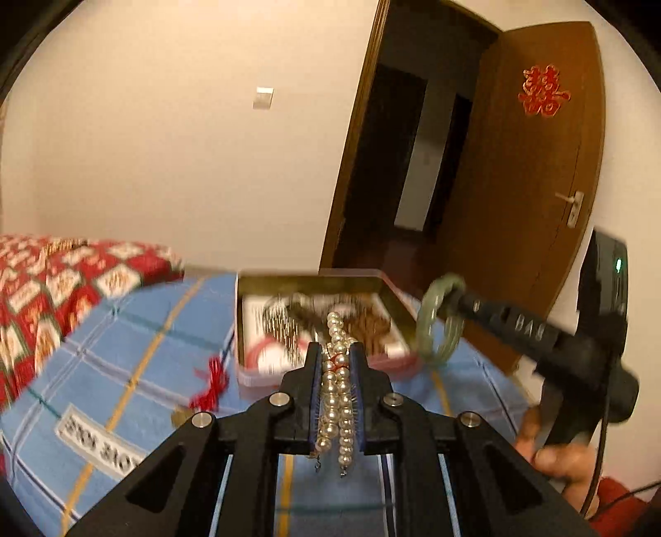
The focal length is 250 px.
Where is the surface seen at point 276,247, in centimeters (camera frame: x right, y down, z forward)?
(-30.9, -20.1, 133.6)

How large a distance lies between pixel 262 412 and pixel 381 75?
3159 mm

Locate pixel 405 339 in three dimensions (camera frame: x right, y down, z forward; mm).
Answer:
(89, 68, 304)

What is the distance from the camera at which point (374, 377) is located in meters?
0.09

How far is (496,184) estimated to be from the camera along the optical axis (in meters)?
1.07

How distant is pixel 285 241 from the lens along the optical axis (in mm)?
1327

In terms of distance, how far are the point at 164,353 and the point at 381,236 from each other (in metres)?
2.96

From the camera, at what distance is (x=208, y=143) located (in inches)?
39.14

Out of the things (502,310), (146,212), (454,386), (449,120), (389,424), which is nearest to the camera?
(389,424)

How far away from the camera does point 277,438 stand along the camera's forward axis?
6.6 cm

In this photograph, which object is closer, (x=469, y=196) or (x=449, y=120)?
(x=469, y=196)

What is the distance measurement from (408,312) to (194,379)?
0.807 feet

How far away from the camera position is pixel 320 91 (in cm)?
95.6

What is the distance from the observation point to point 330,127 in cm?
105.9

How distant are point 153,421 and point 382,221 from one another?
307.6 centimetres

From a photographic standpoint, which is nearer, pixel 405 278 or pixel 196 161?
pixel 196 161

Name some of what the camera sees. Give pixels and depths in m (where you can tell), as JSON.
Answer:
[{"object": "blue checked cloth", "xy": [136, 331], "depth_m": 0.217}, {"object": "coin-like charm", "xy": [182, 417]}, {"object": "pink tin", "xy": [264, 379], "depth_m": 0.187}, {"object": "red tassel", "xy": [213, 382], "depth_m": 0.203}, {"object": "pearl necklace", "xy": [339, 397]}, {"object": "bangle", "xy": [438, 320]}]

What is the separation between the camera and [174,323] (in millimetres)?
248
